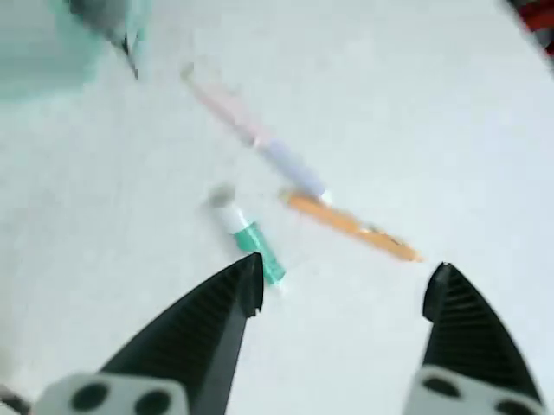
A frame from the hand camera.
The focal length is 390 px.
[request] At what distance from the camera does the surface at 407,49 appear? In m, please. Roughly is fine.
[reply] About 0.32 m.
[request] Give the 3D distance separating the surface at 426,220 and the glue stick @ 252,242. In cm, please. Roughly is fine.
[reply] About 16 cm.
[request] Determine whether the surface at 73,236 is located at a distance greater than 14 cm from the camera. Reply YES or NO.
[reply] YES.
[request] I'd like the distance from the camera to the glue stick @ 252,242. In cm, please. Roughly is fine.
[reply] About 28 cm.
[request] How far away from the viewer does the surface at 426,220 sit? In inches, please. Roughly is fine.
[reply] About 14 in.
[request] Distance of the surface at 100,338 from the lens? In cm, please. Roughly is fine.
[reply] About 26 cm.
